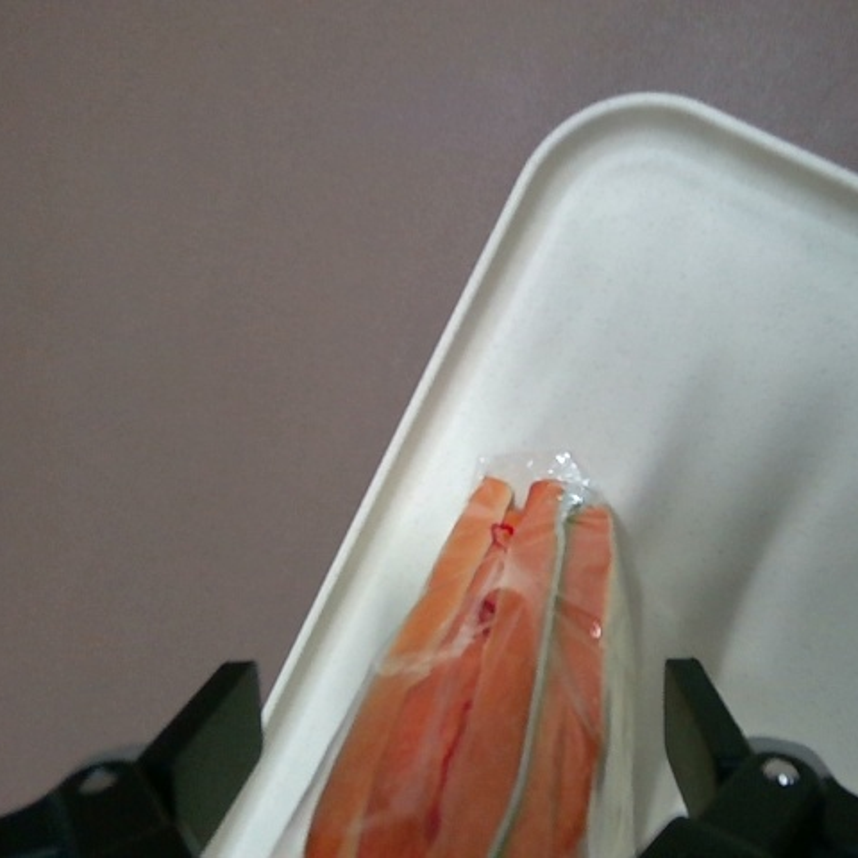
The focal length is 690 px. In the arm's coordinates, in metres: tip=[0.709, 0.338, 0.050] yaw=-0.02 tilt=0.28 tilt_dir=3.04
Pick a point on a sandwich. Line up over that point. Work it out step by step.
Sandwich: pixel (504, 680)
Going straight down, the gripper lands at: (468, 666)
Offset right in the picture ≈ 0.014 m
Offset up in the picture ≈ 0.007 m, after correcting for the viewing angle (in raw pixels, the point is below the landing spot)
Picture right, in the arm's axes = (cos(yaw), sin(yaw)) = (cos(-0.02), sin(-0.02)) = (1.000, -0.020)
Picture up, in the arm's axes = (-sin(yaw), cos(yaw)) = (0.020, 1.000)
Move = offset right × picture right + offset up × picture up = 0.014 × (1.000, -0.020) + 0.007 × (0.020, 1.000) = (0.014, 0.007) m
Target = tip + move = (0.709, 0.338) + (0.014, 0.007) = (0.723, 0.345) m
Length of the move = √(0.014² + 0.007²) = 0.016 m
Lined up to begin with (within 0.02 m)? 0.016 < 0.02, so yes
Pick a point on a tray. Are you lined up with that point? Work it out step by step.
Tray: pixel (790, 358)
Going straight down, the gripper lands at: (468, 666)
Offset right in the picture ≈ 0.071 m
Offset up in the picture ≈ 0.067 m
Picture right, in the arm's axes = (cos(yaw), sin(yaw)) = (cos(-0.02), sin(-0.02)) = (1.000, -0.020)
Picture up, in the arm's axes = (-sin(yaw), cos(yaw)) = (0.020, 1.000)
Move = offset right × picture right + offset up × picture up = 0.071 × (1.000, -0.020) + 0.067 × (0.020, 1.000) = (0.072, 0.066) m
Target = tip + move = (0.709, 0.338) + (0.072, 0.066) = (0.781, 0.404) m
Length of the move = √(0.072² + 0.066²) = 0.098 m
Lined up (within 0.02 m)? 0.098 ≥ 0.02, so no
